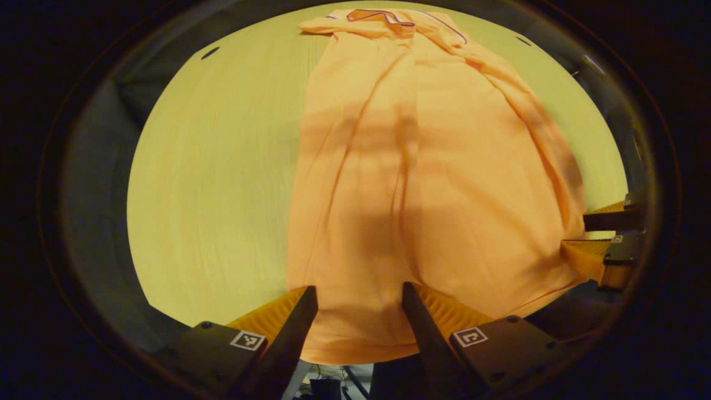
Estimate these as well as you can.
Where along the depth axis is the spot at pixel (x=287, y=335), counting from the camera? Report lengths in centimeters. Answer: Approx. 7.3 centimeters
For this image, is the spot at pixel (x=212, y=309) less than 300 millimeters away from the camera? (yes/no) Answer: Yes
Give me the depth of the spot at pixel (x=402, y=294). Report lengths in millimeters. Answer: Approx. 126 millimeters
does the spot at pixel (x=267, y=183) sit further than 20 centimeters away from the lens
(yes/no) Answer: No
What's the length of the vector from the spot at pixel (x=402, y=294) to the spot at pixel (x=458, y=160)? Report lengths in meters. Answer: Approx. 0.123 meters
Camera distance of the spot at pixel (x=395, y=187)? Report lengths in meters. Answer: Approx. 0.139 meters
